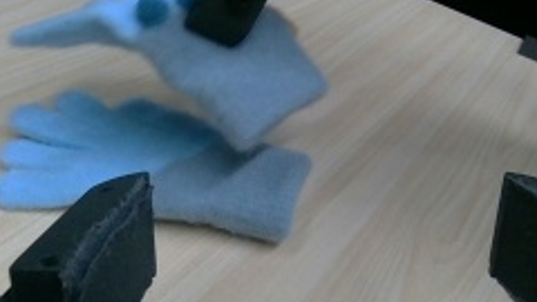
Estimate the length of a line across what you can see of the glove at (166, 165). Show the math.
Physical size ≈ 13.3 cm
Opposite edges: (6, 146), (303, 182)
Size in pixels = √((303 - 6)² + (182 - 146)²) = 299 px
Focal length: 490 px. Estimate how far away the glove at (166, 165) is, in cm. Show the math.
Depth = focal length × physical size / size in pixels = 490 × 13.3 / 299 = 21.8 cm
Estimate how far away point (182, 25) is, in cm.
18.6
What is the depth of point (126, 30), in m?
0.180
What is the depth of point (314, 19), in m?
0.389
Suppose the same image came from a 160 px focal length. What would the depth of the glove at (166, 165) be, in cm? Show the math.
Depth = focal length × physical size / size in pixels = 160 × 13.3 / 299 = 7.1 cm
